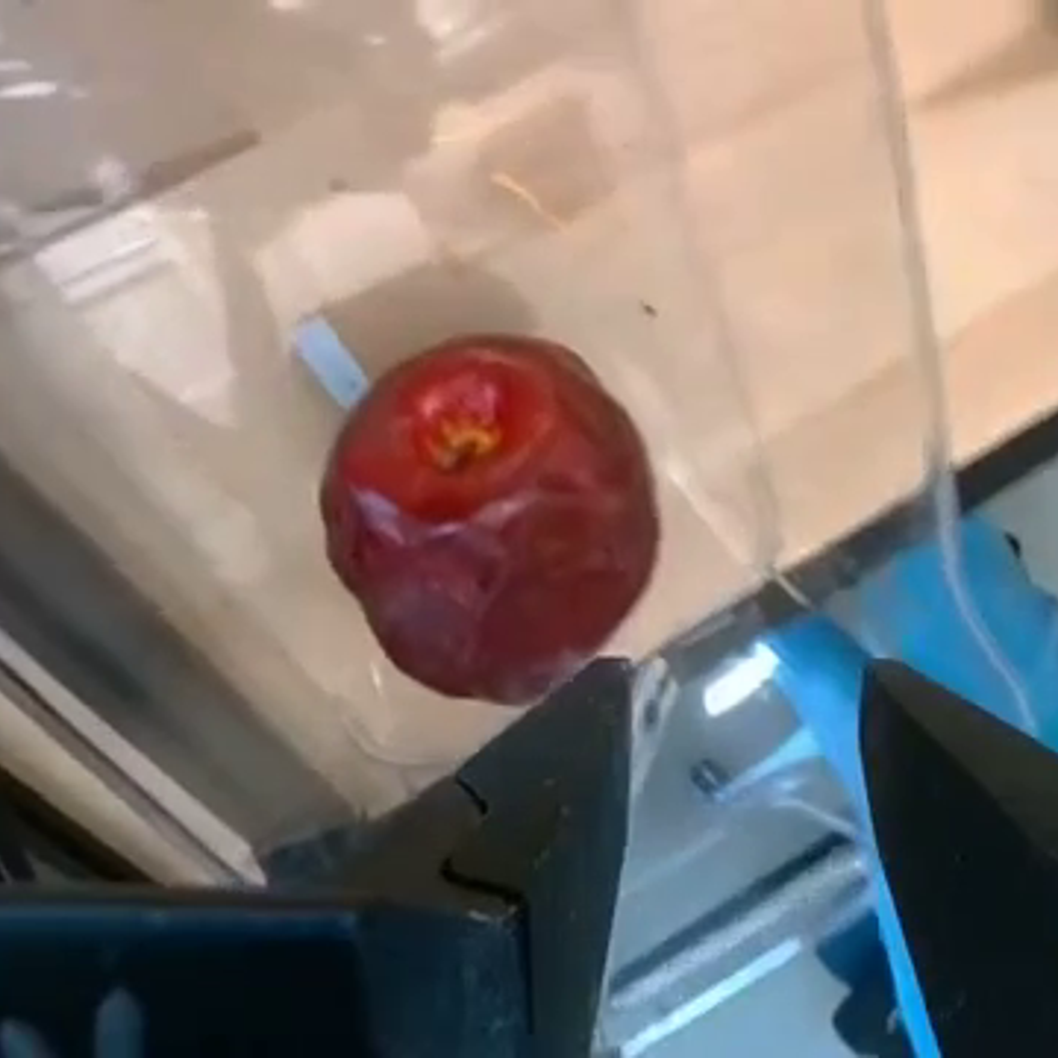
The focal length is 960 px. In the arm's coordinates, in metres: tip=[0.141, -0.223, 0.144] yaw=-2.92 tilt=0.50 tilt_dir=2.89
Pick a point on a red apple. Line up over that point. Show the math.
Red apple: at (486, 486)
Where the gripper would land: (488, 370)
Gap right in the picture ≈ -0.007 m
Gap up in the picture ≈ -0.017 m
Picture right, in the arm's axes = (cos(yaw), sin(yaw)) = (cos(-2.92), sin(-2.92)) = (-0.976, -0.220)
Picture up, in the arm's axes = (-sin(yaw), cos(yaw)) = (0.220, -0.976)
Move = gap right × picture right + gap up × picture up = -0.007 × (-0.976, -0.220) + (-0.017) × (0.220, -0.976) = (0.003, 0.018) m
New position = tip + move = (0.141, -0.223) + (0.003, 0.018) = (0.144, -0.205) m
Length of the move = √(0.003² + 0.018²) = 0.018 m
Already lined up (within 0.02 m)? 0.018 < 0.02, so yes
